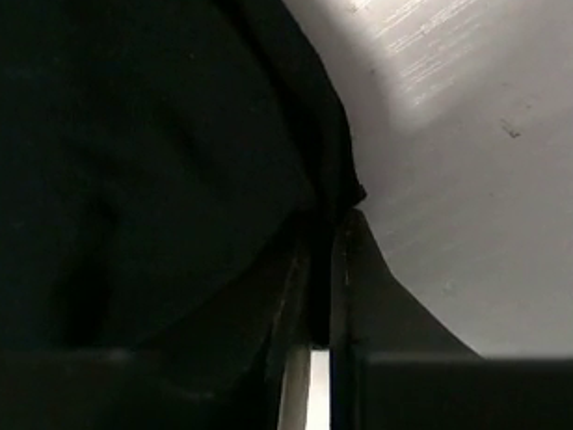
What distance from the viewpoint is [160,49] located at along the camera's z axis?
13.5 centimetres

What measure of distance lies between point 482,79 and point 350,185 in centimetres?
3.4

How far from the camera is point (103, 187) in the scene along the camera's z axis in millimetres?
159

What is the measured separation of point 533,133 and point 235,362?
7.4 centimetres

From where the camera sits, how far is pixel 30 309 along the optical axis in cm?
18.6

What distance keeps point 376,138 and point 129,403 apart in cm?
10.1

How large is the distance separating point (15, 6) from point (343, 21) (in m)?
0.063

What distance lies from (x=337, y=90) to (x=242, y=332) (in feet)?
0.196

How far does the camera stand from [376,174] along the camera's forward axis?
14.1 centimetres

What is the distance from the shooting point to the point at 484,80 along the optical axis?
0.401 feet

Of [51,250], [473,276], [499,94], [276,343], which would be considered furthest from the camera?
[51,250]

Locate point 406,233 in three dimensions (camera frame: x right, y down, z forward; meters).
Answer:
(0.024, 0.004, 0.147)

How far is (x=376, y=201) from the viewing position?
0.475 ft

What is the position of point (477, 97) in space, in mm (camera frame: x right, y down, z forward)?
(34, -21, 125)

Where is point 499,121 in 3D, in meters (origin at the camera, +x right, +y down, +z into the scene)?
(0.038, -0.017, 0.126)

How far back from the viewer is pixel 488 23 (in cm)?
11.6

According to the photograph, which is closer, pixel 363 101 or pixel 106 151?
pixel 363 101

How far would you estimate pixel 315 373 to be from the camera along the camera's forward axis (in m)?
0.176

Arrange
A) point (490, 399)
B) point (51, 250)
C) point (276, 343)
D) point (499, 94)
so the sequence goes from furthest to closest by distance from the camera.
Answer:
point (51, 250)
point (499, 94)
point (276, 343)
point (490, 399)

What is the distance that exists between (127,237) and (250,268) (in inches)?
2.40

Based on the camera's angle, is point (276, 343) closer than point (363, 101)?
Yes

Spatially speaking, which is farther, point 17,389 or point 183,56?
point 183,56

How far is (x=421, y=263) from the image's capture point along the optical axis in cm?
15.0
